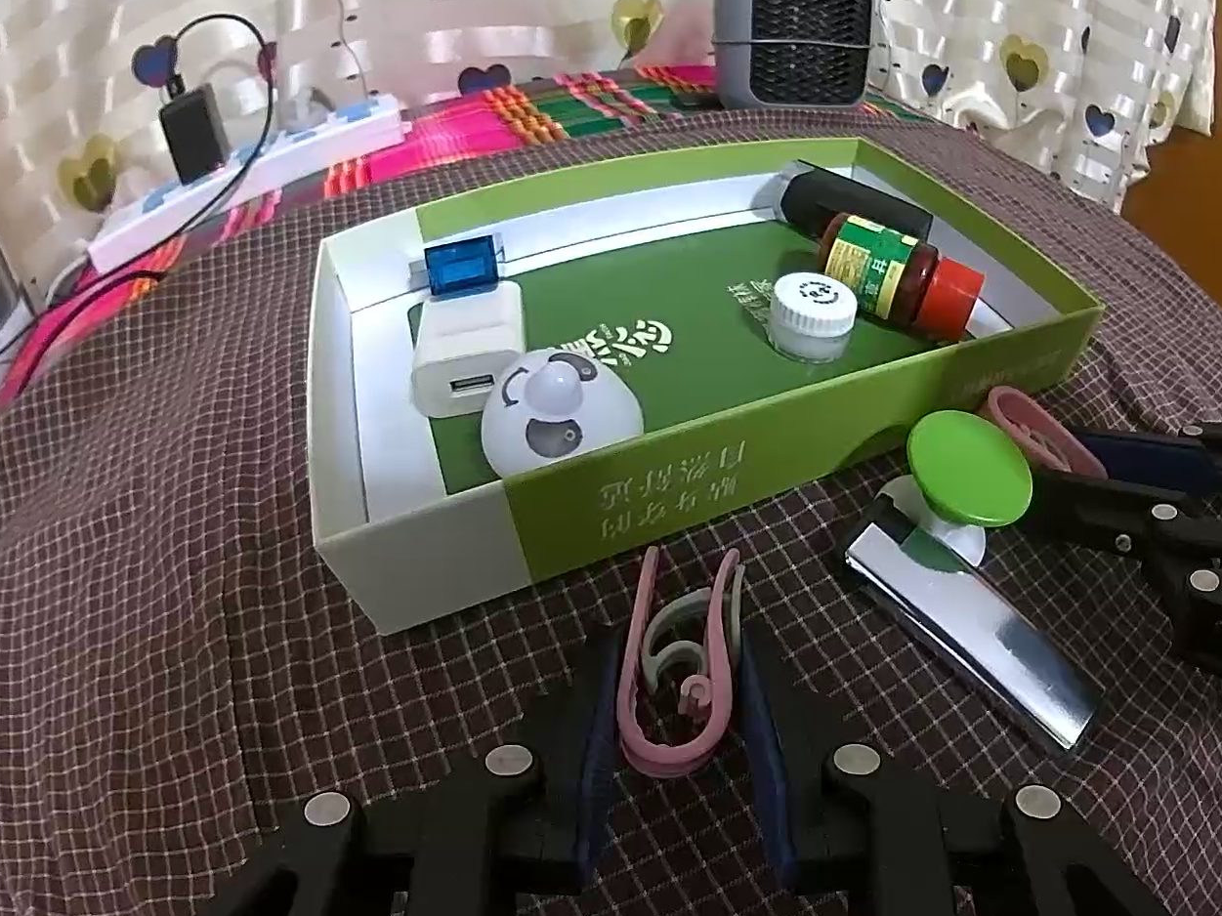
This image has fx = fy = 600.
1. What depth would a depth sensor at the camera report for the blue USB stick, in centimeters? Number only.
16.2
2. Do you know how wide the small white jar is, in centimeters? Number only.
2.7
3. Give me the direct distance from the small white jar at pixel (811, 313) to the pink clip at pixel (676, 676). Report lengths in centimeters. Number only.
11.0
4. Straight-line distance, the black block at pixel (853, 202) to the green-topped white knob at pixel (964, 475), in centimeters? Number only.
13.8
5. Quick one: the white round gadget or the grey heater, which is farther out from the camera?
grey heater
